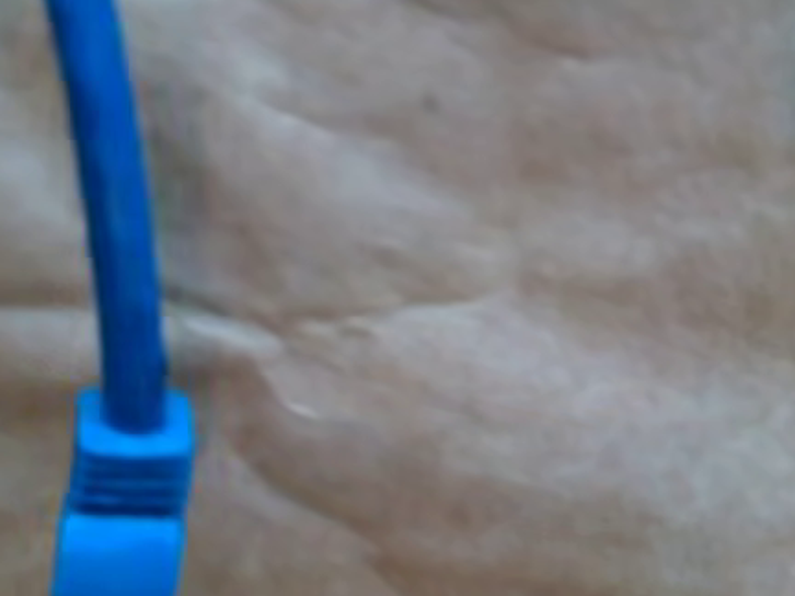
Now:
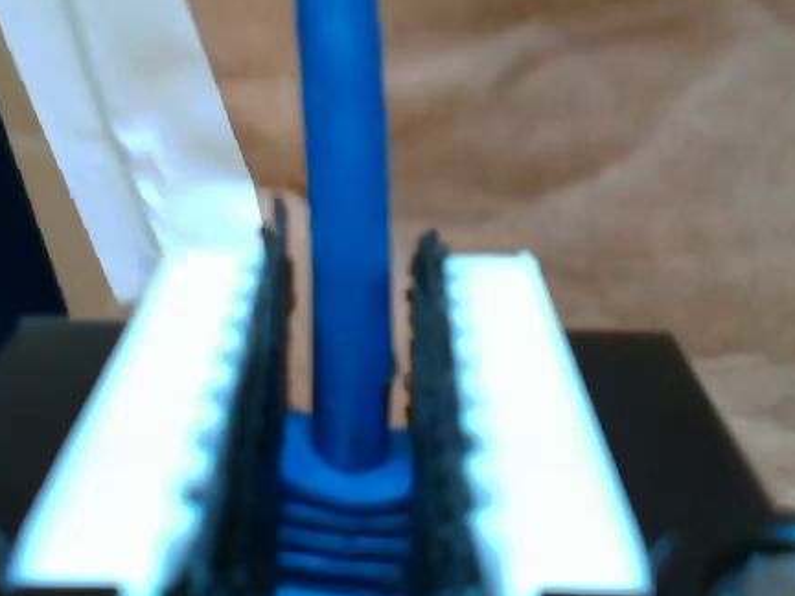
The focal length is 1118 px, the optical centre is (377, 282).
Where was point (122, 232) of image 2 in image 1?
out of view
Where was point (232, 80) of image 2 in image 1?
out of view
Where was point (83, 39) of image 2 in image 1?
out of view
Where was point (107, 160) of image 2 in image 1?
out of view
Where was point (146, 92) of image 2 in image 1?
out of view
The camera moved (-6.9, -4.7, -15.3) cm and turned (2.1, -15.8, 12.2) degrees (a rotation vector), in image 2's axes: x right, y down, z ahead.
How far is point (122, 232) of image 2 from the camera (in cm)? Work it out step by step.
In image 1: out of view, so can't triangulate
Estimated depth ≈ 29.1 cm
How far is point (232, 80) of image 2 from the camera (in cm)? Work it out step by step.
In image 1: out of view, so can't triangulate
Estimated depth ≈ 26.9 cm
